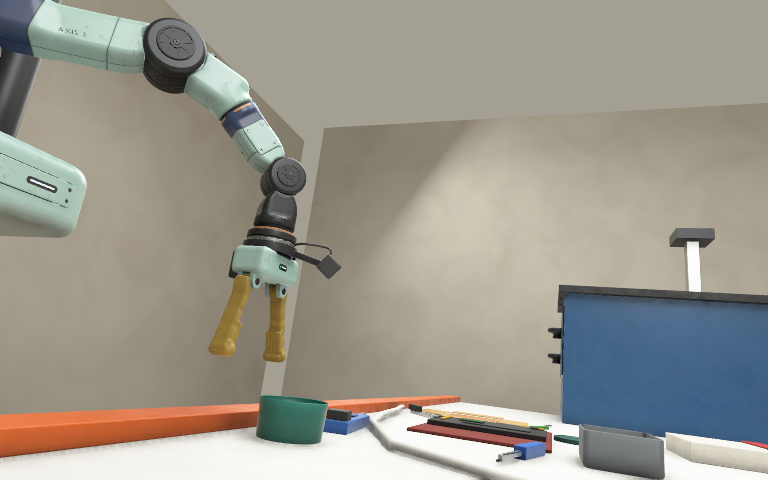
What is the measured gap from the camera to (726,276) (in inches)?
108.56

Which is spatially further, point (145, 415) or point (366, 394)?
point (366, 394)

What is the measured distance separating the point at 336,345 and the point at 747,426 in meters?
2.395

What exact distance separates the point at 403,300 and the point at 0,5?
2920 millimetres

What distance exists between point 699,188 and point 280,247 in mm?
3084

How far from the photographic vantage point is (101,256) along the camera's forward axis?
7.702 feet

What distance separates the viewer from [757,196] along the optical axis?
2.821m

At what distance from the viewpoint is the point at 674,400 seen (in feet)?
4.880

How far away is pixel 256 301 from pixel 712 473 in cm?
315.5

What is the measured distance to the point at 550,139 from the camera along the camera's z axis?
10.836 ft

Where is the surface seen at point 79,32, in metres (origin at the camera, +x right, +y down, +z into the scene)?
(-0.341, -0.232, 0.550)

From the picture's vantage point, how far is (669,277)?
2.846m

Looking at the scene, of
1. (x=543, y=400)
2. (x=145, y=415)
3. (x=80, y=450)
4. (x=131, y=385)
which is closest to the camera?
(x=80, y=450)

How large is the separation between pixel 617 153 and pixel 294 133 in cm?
241.9

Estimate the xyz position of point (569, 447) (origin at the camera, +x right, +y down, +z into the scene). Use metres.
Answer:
(0.340, 0.380, 0.900)

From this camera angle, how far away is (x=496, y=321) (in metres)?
3.081

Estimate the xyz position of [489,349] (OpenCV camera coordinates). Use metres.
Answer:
(0.654, 0.679, 3.047)

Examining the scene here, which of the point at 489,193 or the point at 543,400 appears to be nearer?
the point at 543,400

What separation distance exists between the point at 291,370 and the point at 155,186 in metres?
1.540

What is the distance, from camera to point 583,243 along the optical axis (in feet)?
10.001

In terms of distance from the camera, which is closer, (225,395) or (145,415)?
(145,415)

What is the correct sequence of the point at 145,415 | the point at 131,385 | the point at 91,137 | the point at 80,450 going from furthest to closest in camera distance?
the point at 131,385 → the point at 91,137 → the point at 145,415 → the point at 80,450

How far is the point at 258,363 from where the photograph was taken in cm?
362.0
